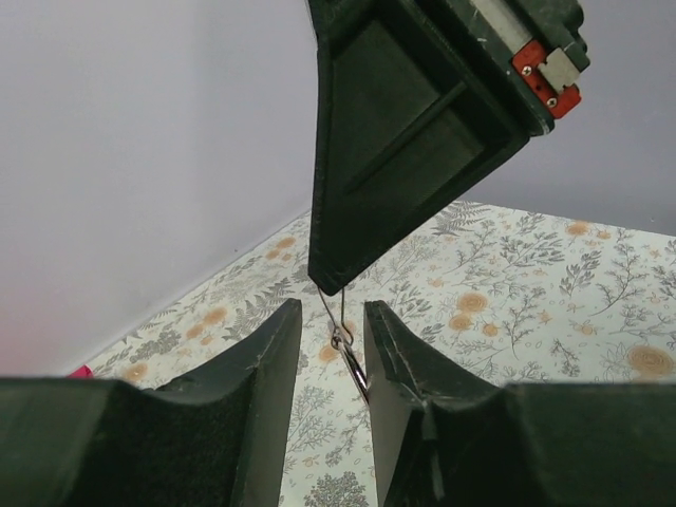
Q1. Point x=176, y=45: how much farther than point x=357, y=427? Tell me briefly.
A1. Point x=176, y=45 is farther by 22.4 centimetres.

Q2. Point x=35, y=34: how much farther than point x=438, y=25? Tell me briefly.
A2. Point x=35, y=34 is farther by 44.3 centimetres.

Q3. Point x=566, y=348: how much farther than point x=329, y=80? Tell me briefly.
A3. Point x=566, y=348 is farther by 34.3 centimetres.

Q4. Guess how far point x=329, y=452 is from the lens. Tell me briefly.
A4. 43.3 centimetres, roughly.

